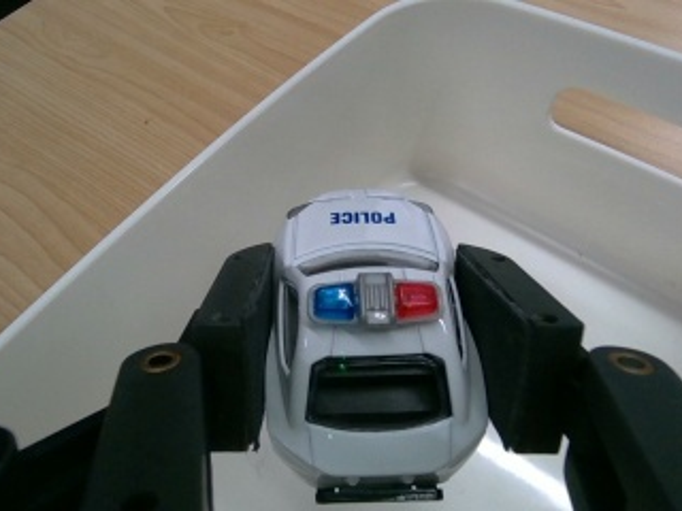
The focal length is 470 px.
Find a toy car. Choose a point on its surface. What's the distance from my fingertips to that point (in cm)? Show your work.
Where the fingertips would meet: at (361, 282), depth ~ 11.2 cm
Toy car: at (369, 352), depth ~ 8.0 cm
Forward = object depth - fingertip depth = 8.0 - 11.2 = -3.2 cm
Right of the fingertips ~ -0.1 cm
Down from the fingertips ~ 1.0 cm
Total distance = sqrt(forward**2 + right**2 + down**2) = sqrt((-3.2)**2 + (-0.1)**2 + 1.0**2) = 3.4 cm
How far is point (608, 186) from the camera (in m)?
0.184
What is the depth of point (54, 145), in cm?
27.5
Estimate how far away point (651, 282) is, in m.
0.198
